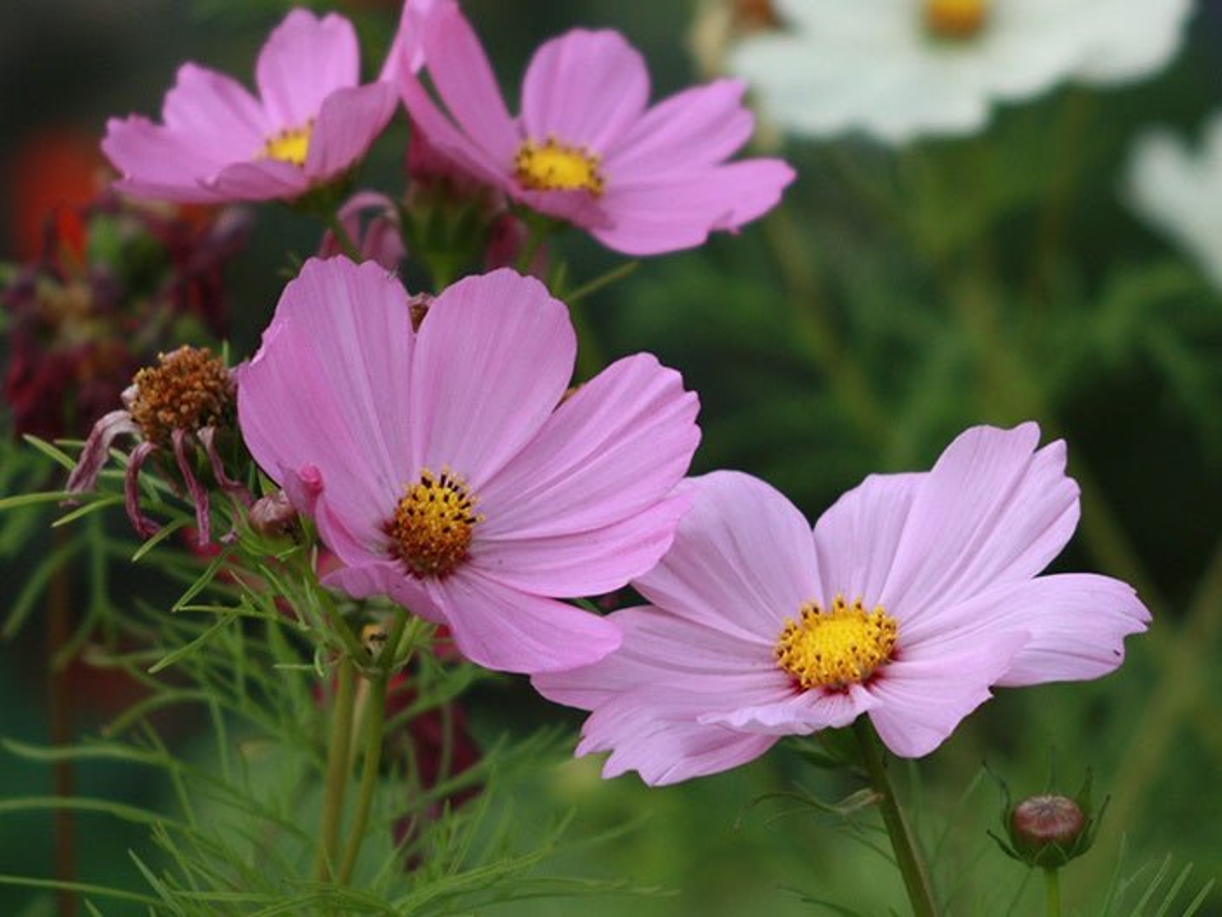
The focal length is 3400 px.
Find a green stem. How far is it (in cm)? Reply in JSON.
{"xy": [372, 747], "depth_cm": 40.8}
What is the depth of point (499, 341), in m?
0.42
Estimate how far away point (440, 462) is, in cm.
42.2
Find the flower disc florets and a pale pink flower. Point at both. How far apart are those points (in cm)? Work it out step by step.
Flower disc florets: pixel (181, 395), depth: about 41.3 cm
Pale pink flower: pixel (853, 613), depth: about 42.0 cm
Gap across the image: about 8.6 cm
Depth gap = 42.0 - 41.3 = 0.7 cm
Distance = sqrt(gap across the image^2 + depth gap^2) = sqrt(8.6^2 + 0.7^2) = 8.6 cm
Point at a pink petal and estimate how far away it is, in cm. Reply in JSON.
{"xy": [335, 393], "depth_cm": 40.8}
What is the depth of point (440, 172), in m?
0.47
